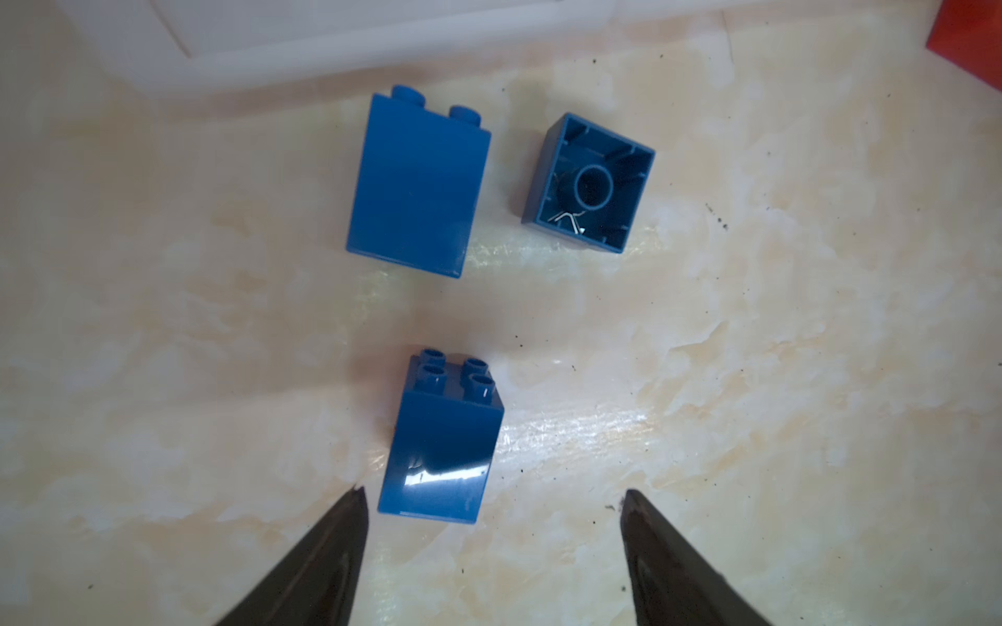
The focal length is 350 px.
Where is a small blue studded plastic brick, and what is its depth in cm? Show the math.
Pixel: (442, 456)
Opposite edges: (395, 428), (494, 450)
Apparent span = √((494 − 395)² + (450 − 428)²) = 101 px
True span ≈ 3.1 cm
Depth = focal length × true span / apparent span = 350 × 3.1 / 101 = 10.7 cm
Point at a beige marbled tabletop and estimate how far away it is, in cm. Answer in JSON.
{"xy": [758, 378], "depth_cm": 15.7}
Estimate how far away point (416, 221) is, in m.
0.09
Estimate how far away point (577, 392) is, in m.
0.14
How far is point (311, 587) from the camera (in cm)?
6.9
